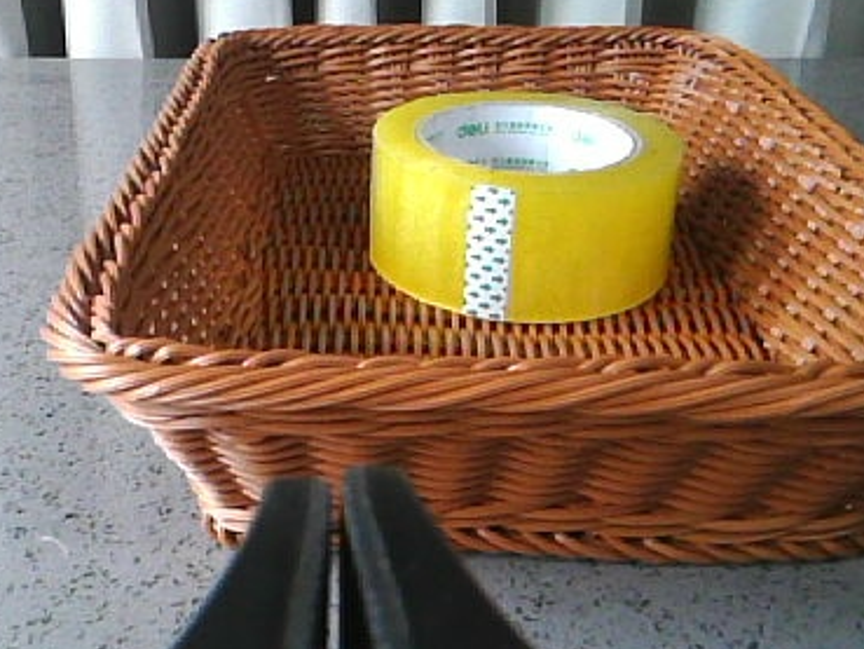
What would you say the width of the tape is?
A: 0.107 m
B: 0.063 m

A

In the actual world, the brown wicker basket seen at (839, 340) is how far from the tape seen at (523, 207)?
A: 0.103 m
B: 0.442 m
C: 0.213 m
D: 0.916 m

A

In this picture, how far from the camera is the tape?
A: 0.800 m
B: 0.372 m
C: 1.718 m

B

